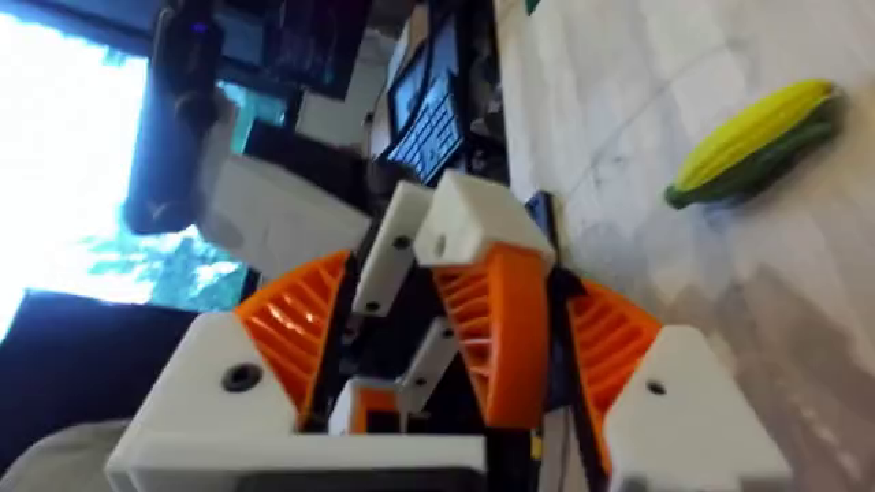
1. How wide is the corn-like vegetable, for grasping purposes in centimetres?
approximately 4.1 centimetres
